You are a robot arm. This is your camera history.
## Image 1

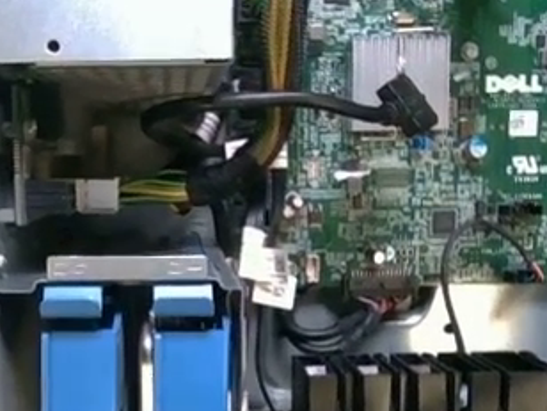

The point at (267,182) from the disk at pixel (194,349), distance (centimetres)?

About 10.6 cm.

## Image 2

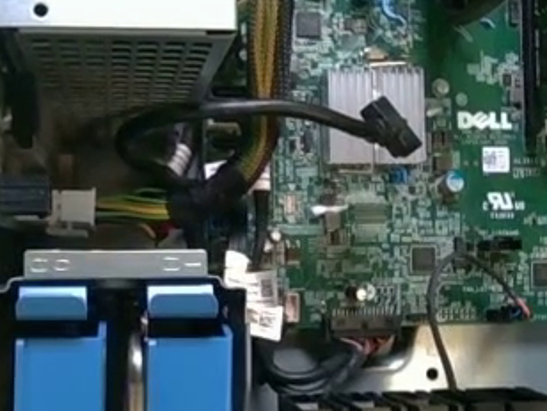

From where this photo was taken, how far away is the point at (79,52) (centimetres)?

About 17.7 cm.

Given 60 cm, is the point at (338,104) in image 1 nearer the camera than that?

Yep.

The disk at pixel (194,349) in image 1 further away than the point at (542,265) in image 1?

Nope.

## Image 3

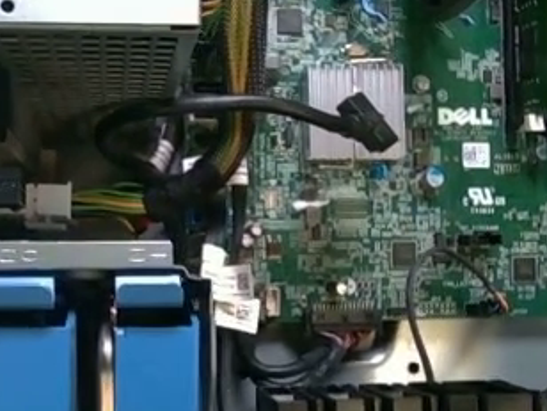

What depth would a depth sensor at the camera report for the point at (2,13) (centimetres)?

About 16.1 cm.

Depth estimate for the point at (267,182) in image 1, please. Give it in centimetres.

About 28.6 cm.

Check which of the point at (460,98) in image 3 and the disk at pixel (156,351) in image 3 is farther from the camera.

The point at (460,98) in image 3.

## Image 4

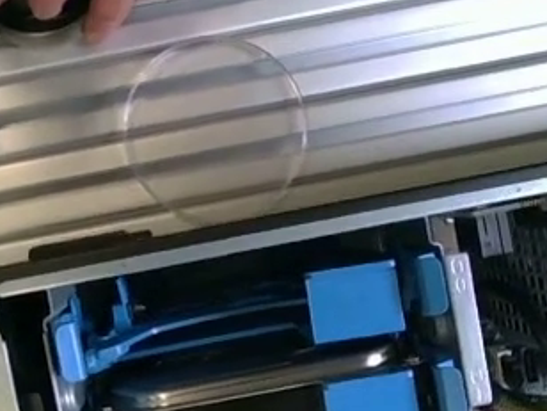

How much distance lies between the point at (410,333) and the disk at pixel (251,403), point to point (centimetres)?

About 5.4 cm.

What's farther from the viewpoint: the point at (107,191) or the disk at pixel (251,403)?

The point at (107,191).

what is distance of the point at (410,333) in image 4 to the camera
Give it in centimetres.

About 22.2 cm.

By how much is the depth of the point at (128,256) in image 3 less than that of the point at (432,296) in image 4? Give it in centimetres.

3.1 cm.

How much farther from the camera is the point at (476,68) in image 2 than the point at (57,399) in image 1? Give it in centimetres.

15.8 cm.

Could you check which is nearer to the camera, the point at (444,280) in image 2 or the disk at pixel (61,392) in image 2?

The disk at pixel (61,392) in image 2.

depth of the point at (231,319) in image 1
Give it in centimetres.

About 20.0 cm.

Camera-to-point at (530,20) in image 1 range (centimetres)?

About 34.9 cm.

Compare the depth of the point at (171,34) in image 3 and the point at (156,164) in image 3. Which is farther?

The point at (156,164) in image 3.

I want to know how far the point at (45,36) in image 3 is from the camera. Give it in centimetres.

About 17.2 cm.

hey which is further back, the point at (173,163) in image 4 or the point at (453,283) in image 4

The point at (173,163) in image 4.

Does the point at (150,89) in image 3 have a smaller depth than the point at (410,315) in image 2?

Yep.

